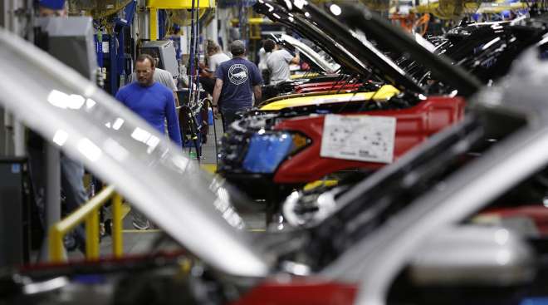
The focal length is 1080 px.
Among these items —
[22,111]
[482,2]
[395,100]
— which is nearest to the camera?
[22,111]

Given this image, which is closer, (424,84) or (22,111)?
(22,111)

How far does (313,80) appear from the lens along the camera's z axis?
1803 cm

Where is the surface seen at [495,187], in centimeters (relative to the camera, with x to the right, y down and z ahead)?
(74, 12, 359)

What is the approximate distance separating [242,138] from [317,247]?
5189mm

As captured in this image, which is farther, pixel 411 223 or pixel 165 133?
pixel 165 133

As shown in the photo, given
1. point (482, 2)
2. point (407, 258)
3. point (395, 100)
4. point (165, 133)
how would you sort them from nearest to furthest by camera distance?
point (407, 258)
point (395, 100)
point (165, 133)
point (482, 2)

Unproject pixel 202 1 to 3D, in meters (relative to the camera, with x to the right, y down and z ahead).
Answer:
(-1.27, -2.66, 18.98)

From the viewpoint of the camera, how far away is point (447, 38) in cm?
1353

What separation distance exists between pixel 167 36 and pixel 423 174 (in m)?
19.7

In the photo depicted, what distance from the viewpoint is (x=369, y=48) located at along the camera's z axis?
31.2ft

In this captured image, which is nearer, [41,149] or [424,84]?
[41,149]

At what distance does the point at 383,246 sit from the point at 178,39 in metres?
25.1

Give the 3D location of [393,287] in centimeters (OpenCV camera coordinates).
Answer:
(43, 49, 392)

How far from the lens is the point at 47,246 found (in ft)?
23.9

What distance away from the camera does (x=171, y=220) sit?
3791 millimetres

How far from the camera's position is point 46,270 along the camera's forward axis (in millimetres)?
4664

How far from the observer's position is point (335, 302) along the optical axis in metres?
3.50

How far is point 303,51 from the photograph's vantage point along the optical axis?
20688 mm

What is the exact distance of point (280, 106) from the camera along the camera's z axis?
1199 cm

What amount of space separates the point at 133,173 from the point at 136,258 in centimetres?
78

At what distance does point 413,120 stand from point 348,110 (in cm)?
156

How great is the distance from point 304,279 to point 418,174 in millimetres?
956
